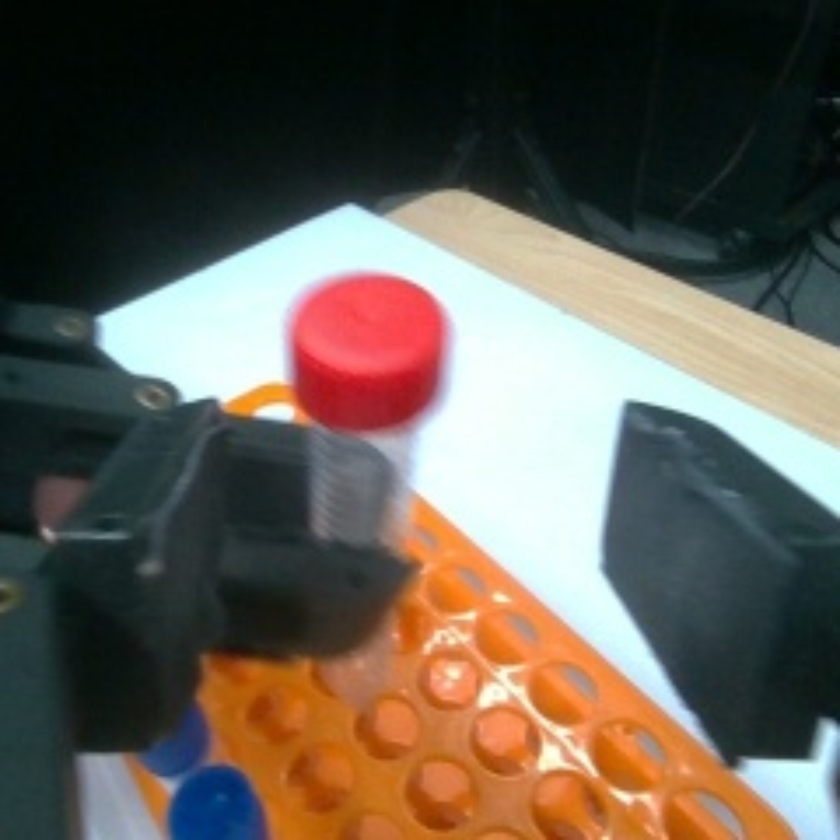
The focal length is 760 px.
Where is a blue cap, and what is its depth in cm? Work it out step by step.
Pixel: (204, 792)
Opposite edges: (173, 801), (257, 801)
Size in pixels = 257 - 173 = 84 px
Actual size ≈ 1.5 cm
Depth = focal length × actual size / size in pixels = 760 × 1.5 / 84 = 13.6 cm
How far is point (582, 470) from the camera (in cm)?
33.4
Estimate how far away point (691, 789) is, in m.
0.188
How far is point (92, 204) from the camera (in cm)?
96.2
